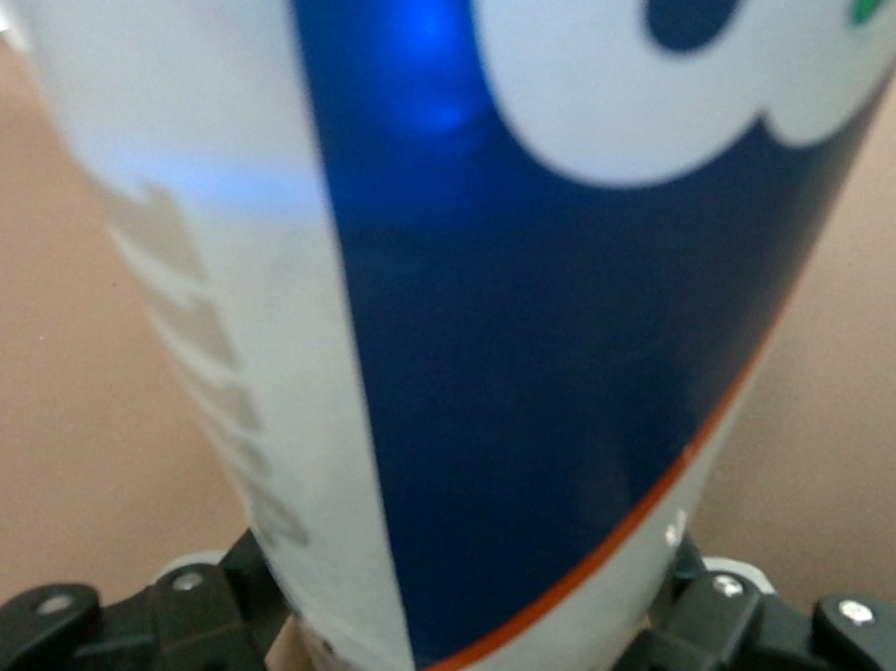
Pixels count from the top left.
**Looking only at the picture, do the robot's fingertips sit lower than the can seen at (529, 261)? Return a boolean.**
true

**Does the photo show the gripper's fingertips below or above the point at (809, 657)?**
above

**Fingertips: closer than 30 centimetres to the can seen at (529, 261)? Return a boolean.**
true

